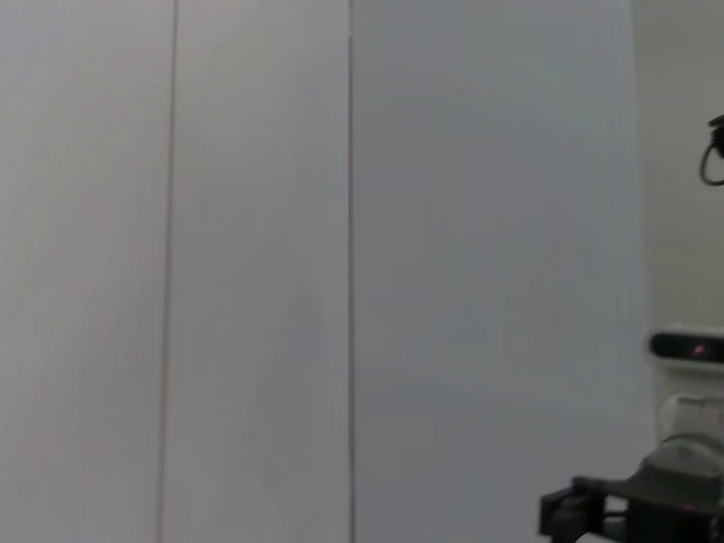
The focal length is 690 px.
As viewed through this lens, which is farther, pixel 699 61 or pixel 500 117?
pixel 699 61

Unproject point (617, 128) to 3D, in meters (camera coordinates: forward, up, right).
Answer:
(0.838, 0.176, 0.316)

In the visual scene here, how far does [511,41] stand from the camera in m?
0.83

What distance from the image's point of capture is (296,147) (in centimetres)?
78.2

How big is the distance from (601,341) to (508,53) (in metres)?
0.36

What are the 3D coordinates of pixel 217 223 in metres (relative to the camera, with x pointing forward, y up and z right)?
(0.677, 0.050, -0.134)

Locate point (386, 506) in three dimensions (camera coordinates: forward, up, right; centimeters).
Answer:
(88.4, -29.6, 4.1)

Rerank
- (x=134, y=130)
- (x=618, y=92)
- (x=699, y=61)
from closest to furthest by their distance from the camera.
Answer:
1. (x=134, y=130)
2. (x=618, y=92)
3. (x=699, y=61)

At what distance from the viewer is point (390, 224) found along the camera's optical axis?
0.88m

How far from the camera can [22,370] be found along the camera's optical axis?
481 mm

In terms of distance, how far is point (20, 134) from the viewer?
0.48 m

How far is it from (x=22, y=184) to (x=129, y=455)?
0.761ft

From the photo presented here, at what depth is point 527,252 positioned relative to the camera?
0.85 metres

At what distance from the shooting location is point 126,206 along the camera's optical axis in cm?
56.5

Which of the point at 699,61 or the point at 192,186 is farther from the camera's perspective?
the point at 699,61

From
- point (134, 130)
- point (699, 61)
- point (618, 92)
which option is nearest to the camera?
point (134, 130)

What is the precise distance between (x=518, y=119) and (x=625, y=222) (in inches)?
7.05

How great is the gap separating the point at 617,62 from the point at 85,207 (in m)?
0.63

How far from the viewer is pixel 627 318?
83.5 cm

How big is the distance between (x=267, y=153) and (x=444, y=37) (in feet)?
0.91

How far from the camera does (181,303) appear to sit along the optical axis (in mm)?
627

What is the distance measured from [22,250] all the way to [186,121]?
0.21 metres

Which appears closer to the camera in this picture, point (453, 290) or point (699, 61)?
point (453, 290)
